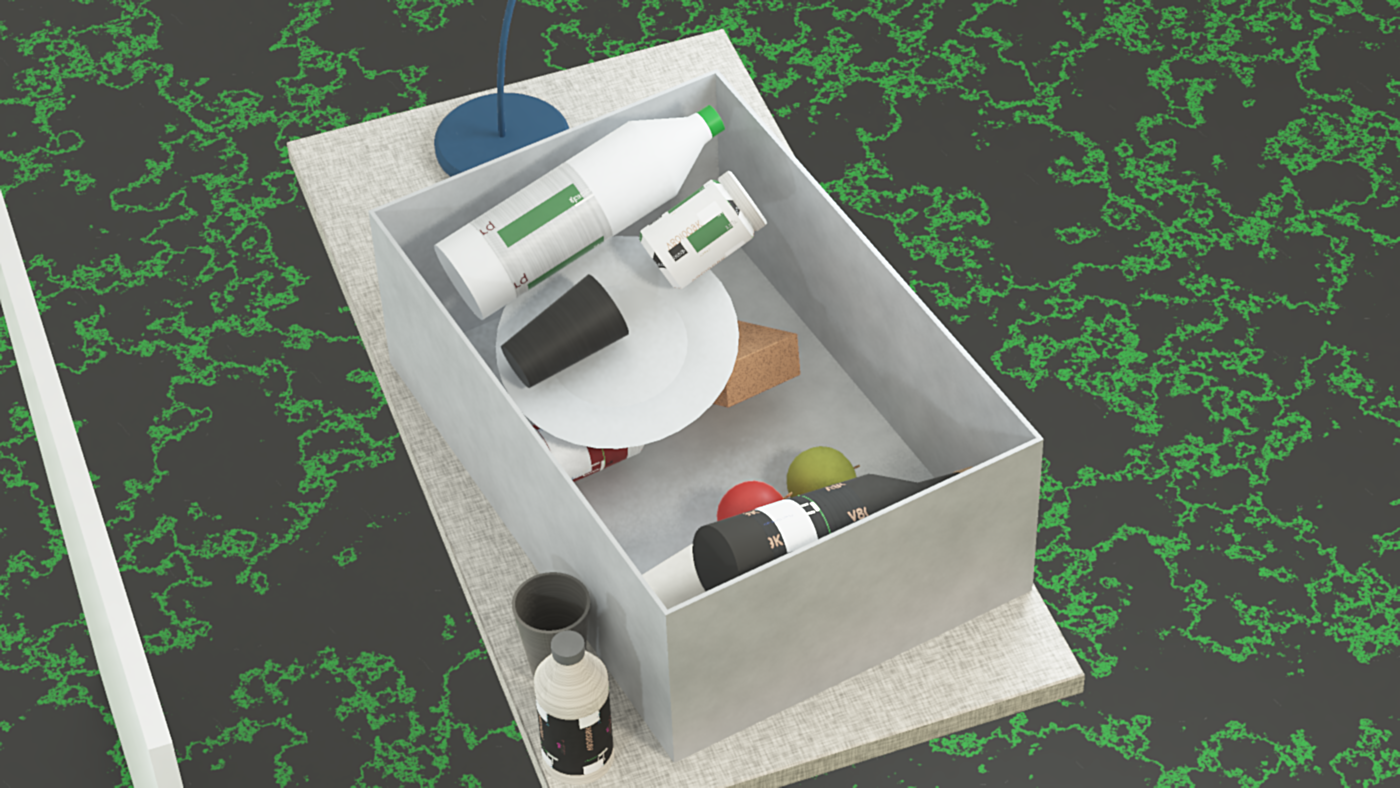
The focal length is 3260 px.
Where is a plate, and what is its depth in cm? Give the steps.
Location: (637, 367)
Opposite edges: (522, 412), (721, 284)
Size in the image = √((721 − 522)² + (412 − 284)²) = 237 px
Real size ≈ 23.9 cm
Distance = focal length × real size / size in the image = 3260 × 23.9 / 237 = 328.8 cm
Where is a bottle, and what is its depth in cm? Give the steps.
Location: (574, 712)
Opposite edges: (537, 711), (609, 704)
Size in the image = √((609 − 537)² + (711 − 704)²) = 72 px
Real size ≈ 6.6 cm
Distance = focal length × real size / size in the image = 3260 × 6.6 / 72 = 298.8 cm
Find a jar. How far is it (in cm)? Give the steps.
Location: (702, 230)
Opposite edges: (656, 263), (748, 196)
Size in the image = √((748 − 656)² + (263 − 196)²) = 114 px
Real size ≈ 11.2 cm
Distance = focal length × real size / size in the image = 3260 × 11.2 / 114 = 320.3 cm
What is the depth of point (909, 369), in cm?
321.4
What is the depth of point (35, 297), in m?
4.615
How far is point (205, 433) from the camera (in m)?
4.429
